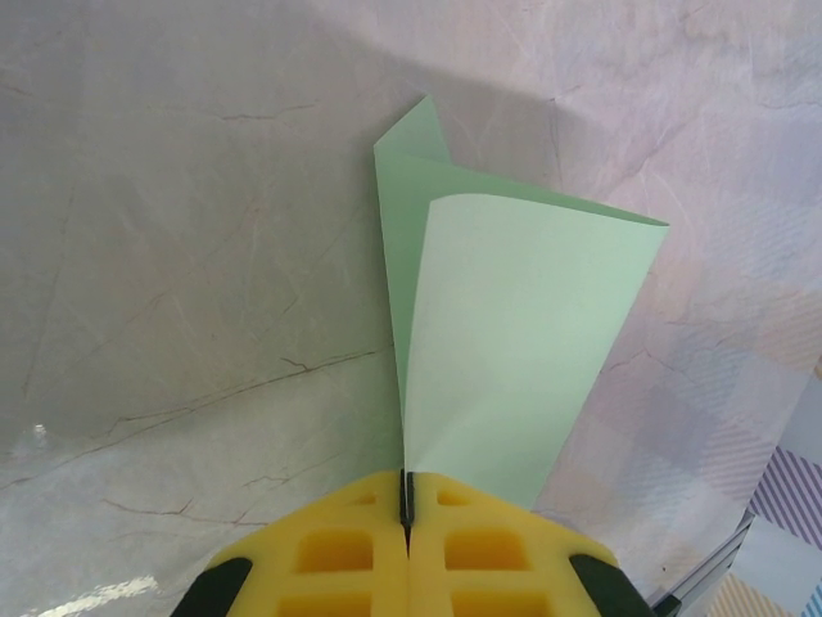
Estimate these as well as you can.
fingertips to the paper near <514, 347> along approach axis	3.7 centimetres.
offset from gripper axis to the paper near <514, 347>	2.6 centimetres to the right, 1.1 centimetres up.
